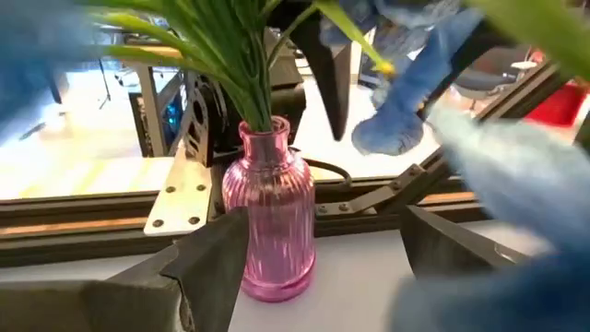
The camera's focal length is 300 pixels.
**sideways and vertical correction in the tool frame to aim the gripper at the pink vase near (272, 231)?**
left by 2.7 centimetres, down by 5.0 centimetres

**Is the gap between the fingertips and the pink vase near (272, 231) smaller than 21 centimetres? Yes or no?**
yes

